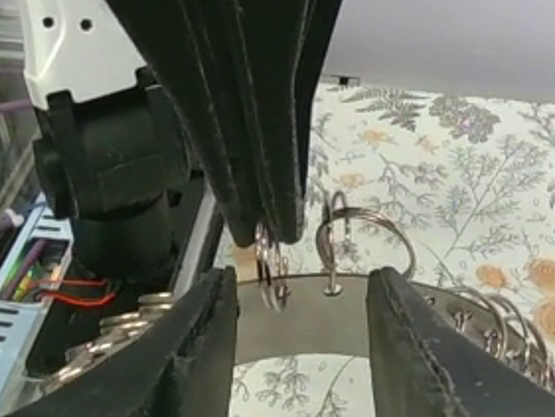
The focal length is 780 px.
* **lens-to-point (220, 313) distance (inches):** 4.8
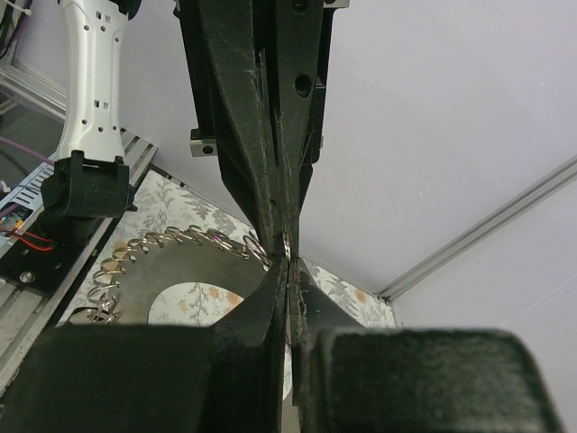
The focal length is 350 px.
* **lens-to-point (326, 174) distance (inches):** 30.8
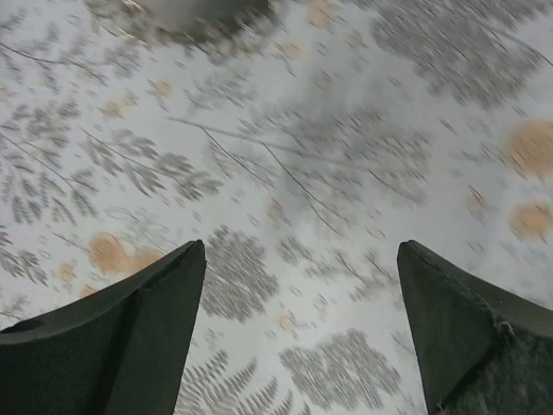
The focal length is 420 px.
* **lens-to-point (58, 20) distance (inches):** 11.4
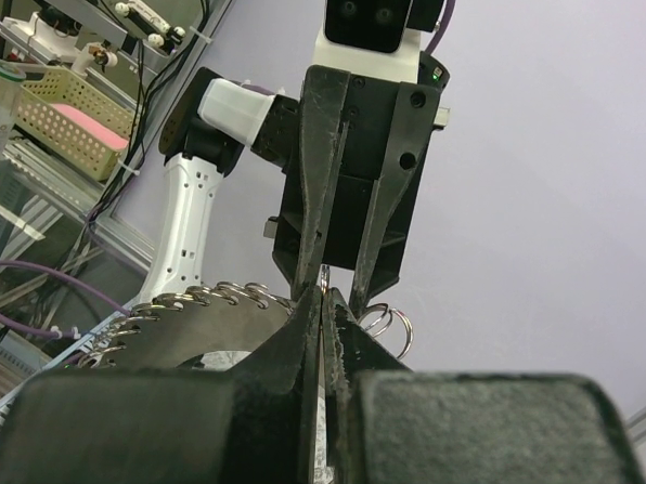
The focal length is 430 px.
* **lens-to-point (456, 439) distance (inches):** 1.2
